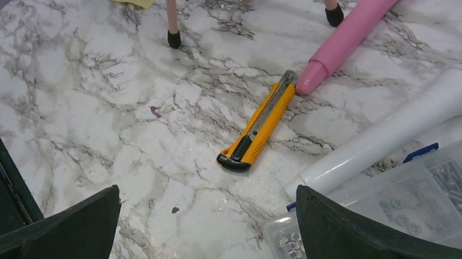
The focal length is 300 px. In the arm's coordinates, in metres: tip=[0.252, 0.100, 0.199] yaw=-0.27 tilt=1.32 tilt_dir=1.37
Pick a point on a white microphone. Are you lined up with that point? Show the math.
White microphone: pixel (439, 104)
Going straight down, the gripper lands at: (260, 247)
Error right in the image ≈ 0.184 m
Error up in the image ≈ 0.115 m
Image right, in the arm's axes = (cos(yaw), sin(yaw)) = (cos(-0.27), sin(-0.27)) = (0.964, -0.267)
Image up, in the arm's axes = (-sin(yaw), cos(yaw)) = (0.267, 0.964)
Move = error right * image right + error up * image up = 0.184 * (0.964, -0.267) + 0.115 * (0.267, 0.964) = (0.208, 0.062) m
Target = tip + move = (0.252, 0.100) + (0.208, 0.062) = (0.460, 0.162) m
Distance to move = sqrt(0.208^2 + 0.062^2) = 0.217 m
Lined up (within 0.02 m)? 0.217 >= 0.02, so no
